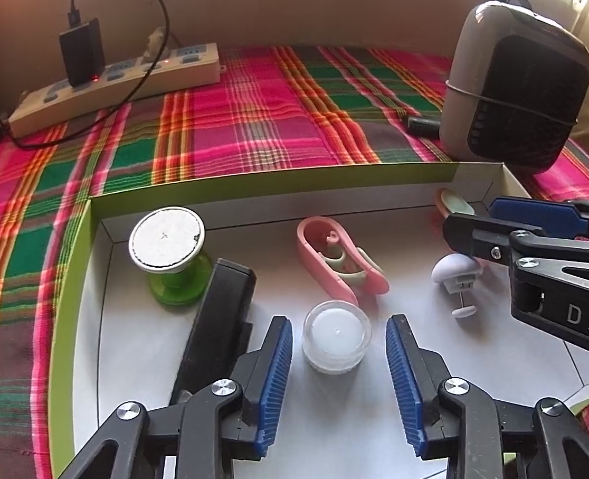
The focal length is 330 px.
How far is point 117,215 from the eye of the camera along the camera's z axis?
0.149 meters

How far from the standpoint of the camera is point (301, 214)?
174 mm

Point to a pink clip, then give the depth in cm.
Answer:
(339, 263), 14.5 cm

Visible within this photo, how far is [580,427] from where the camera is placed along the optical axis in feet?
0.146

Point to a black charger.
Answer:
(81,53)

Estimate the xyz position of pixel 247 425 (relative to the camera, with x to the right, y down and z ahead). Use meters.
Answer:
(-0.013, 0.046, 0.071)

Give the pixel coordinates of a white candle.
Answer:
(336, 342)

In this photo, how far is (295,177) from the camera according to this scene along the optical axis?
15.6 cm

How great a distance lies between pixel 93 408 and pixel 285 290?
105 millimetres

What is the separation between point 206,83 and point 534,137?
0.990ft

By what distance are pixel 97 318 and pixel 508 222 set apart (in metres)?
0.188

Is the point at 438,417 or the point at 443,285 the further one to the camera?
the point at 443,285

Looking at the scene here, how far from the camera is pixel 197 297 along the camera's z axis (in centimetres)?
14.5

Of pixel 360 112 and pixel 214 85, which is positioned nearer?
pixel 360 112

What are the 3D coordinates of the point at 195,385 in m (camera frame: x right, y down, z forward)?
(-0.034, 0.048, 0.097)

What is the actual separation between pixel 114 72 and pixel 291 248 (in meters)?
0.290

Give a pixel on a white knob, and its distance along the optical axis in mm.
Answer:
[455,273], 136 mm

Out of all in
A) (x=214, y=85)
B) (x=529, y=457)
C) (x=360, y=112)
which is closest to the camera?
(x=529, y=457)

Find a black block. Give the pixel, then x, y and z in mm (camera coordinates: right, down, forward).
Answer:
[218,331], at (-27, 32, 110)

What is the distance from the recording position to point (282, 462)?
10.2 centimetres

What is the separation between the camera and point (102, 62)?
0.279m

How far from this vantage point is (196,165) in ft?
0.685
